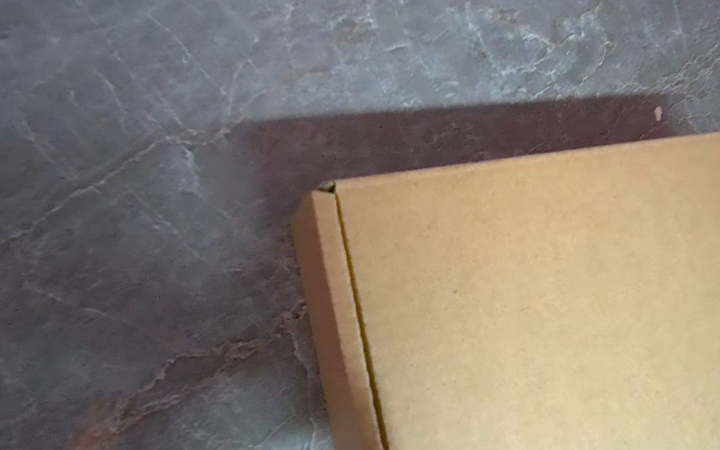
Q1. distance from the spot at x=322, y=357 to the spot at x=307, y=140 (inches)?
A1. About 2.8 in

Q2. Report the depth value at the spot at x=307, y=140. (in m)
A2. About 0.160 m

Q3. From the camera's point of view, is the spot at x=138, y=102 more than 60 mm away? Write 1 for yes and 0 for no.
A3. 1

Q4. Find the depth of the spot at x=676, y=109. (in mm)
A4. About 227 mm

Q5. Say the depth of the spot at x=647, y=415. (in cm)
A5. About 13.7 cm

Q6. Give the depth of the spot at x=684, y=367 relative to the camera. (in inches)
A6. About 5.7 in

